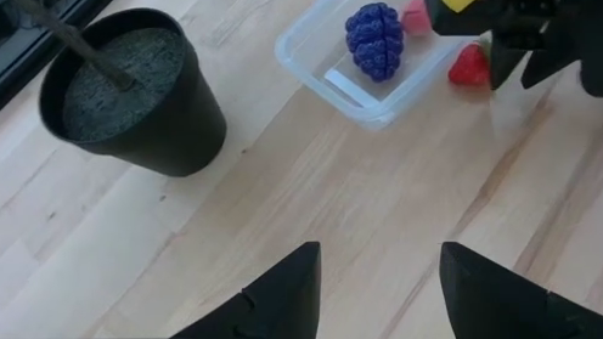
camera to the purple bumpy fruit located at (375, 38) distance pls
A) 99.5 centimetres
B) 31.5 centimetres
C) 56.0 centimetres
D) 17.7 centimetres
B) 31.5 centimetres
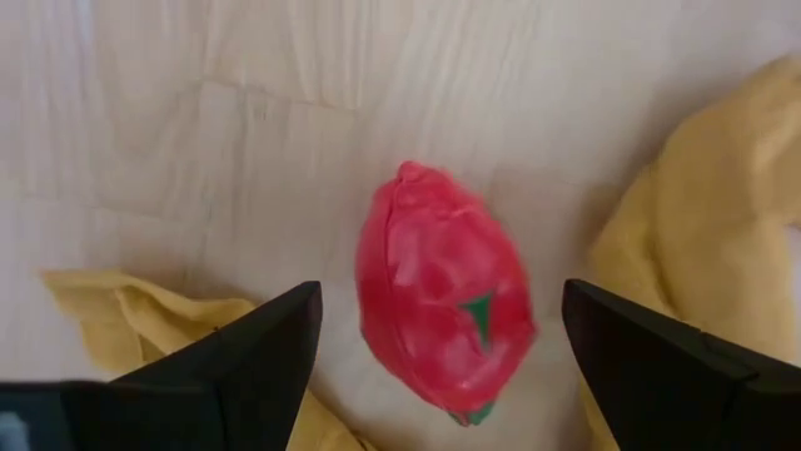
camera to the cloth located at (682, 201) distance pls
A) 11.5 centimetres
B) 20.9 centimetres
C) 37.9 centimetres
A) 11.5 centimetres
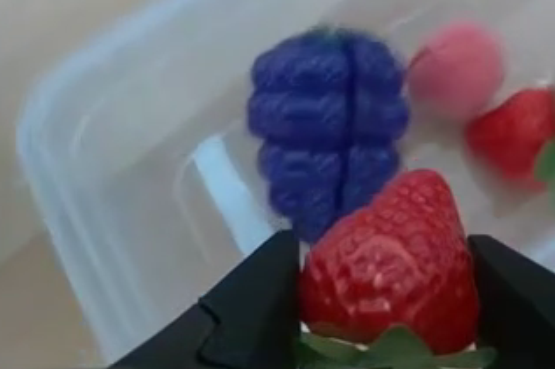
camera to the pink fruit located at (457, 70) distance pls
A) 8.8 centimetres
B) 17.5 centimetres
B) 17.5 centimetres
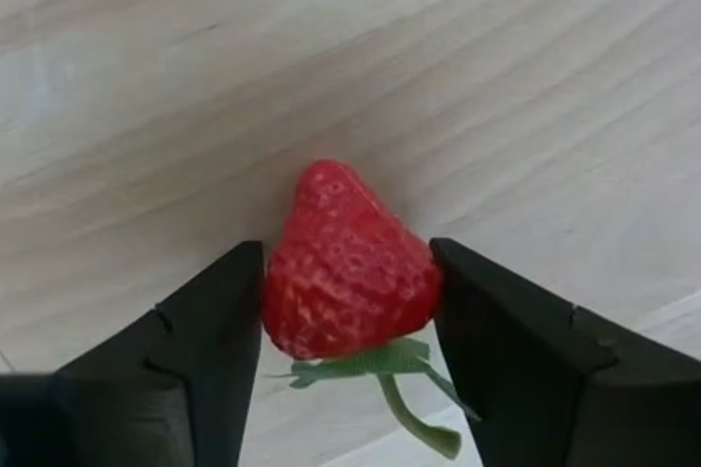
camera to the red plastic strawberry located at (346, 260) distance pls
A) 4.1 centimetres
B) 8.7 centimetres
B) 8.7 centimetres
